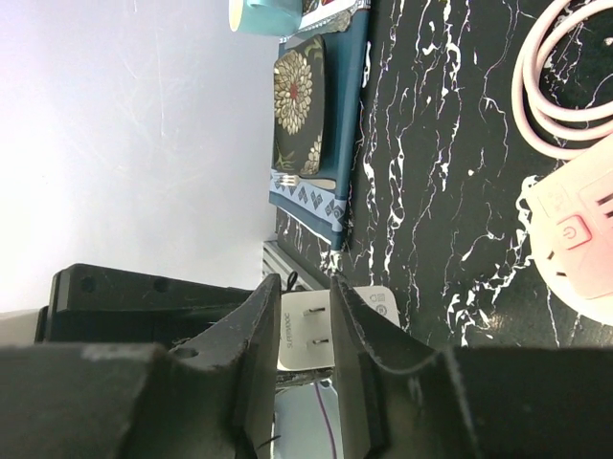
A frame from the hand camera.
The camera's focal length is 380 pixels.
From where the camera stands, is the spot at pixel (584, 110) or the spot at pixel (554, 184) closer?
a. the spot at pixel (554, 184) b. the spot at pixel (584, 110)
a
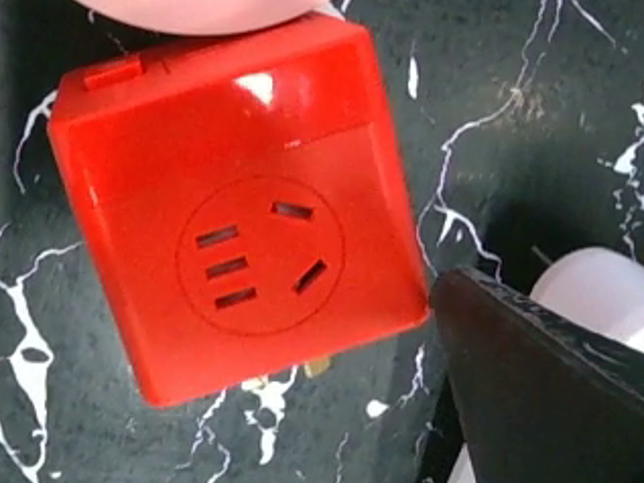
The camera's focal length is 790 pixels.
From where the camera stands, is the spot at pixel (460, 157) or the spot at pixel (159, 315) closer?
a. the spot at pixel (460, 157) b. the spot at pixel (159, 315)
b
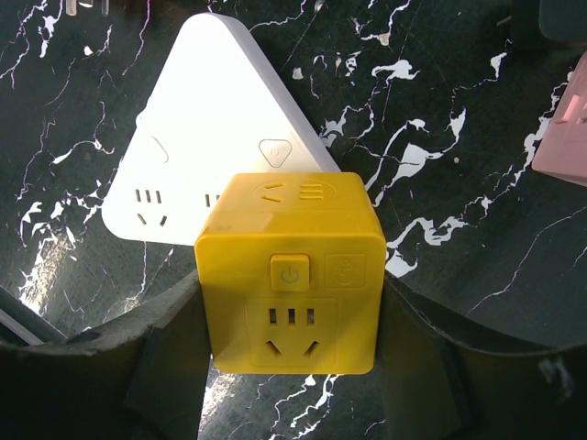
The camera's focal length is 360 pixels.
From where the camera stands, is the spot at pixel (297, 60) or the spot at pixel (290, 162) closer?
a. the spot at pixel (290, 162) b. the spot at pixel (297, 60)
a
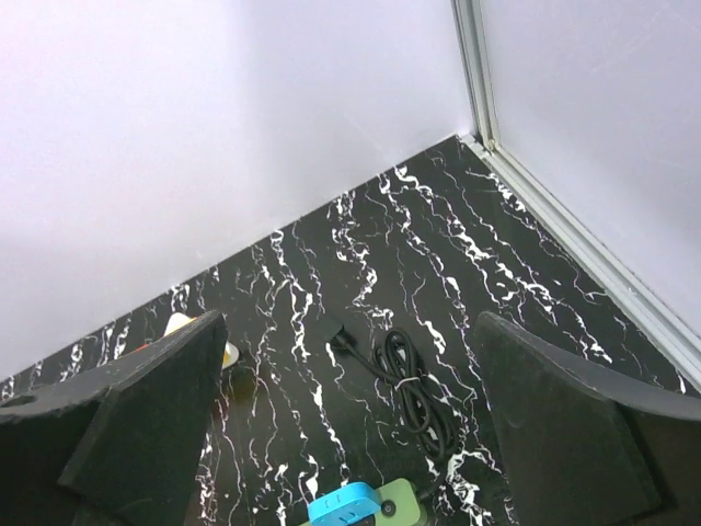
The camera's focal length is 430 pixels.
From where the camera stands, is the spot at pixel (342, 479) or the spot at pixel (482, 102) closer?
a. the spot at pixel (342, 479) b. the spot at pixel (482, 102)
a
